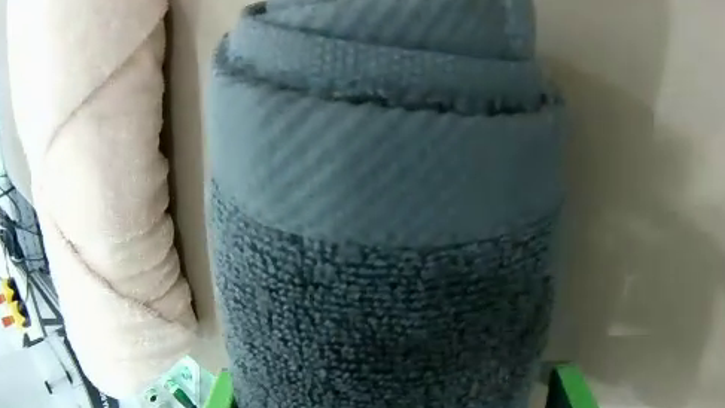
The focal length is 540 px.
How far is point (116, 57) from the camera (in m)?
0.193
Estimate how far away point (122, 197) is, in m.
0.216
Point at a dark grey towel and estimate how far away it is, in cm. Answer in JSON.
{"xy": [384, 246], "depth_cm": 8.6}
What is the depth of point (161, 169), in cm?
23.8
